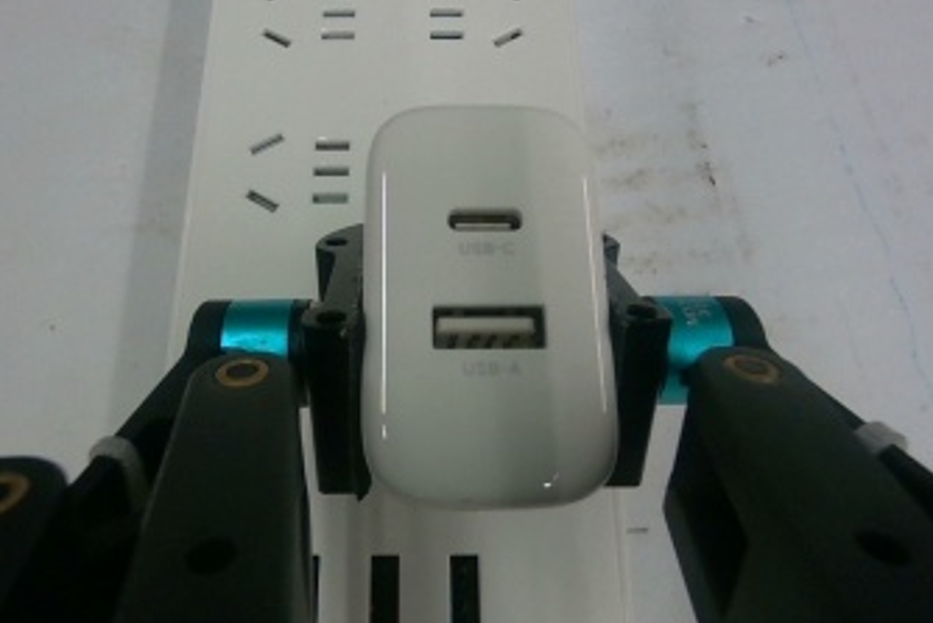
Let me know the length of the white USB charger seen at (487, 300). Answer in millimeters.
It's 60 mm long.
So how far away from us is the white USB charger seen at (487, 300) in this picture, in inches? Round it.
The depth is 3 in.
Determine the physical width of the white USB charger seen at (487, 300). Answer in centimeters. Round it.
Roughly 3 cm.
